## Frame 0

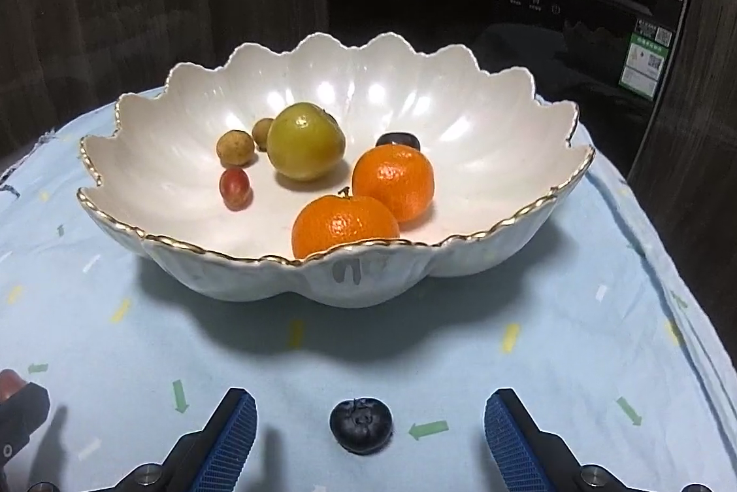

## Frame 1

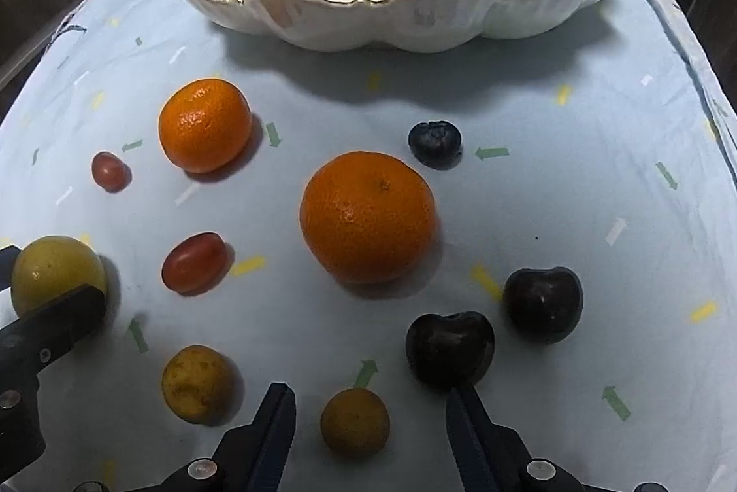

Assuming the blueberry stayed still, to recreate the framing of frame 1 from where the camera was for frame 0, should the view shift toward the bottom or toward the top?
toward the bottom
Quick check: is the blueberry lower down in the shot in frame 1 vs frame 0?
no
